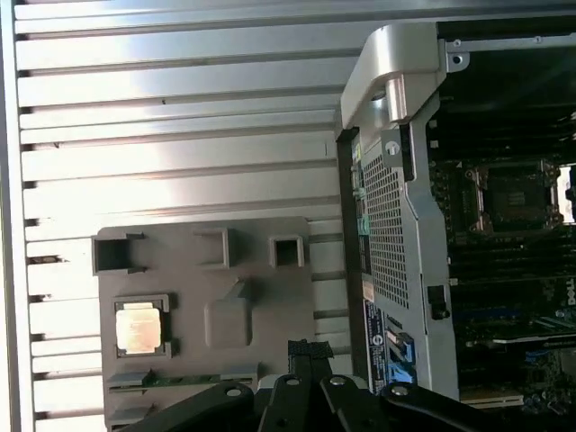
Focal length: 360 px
Prompt: Where along the depth axis is pixel [27, 14], counting from the camera?
Response: ~37.6 cm.

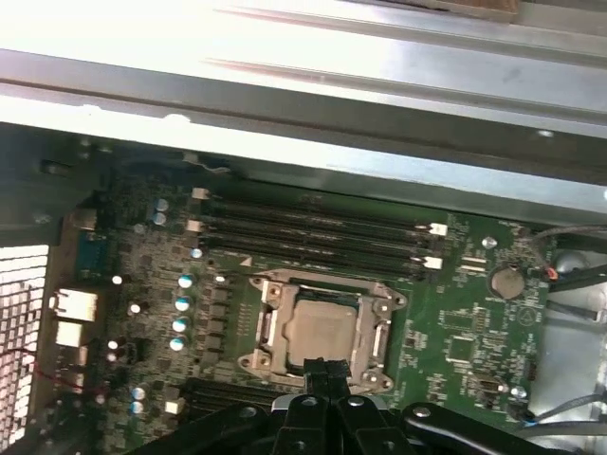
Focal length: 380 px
Prompt: Where along the depth axis is pixel [195, 135], counting from the camera?
Response: ~9.9 cm.

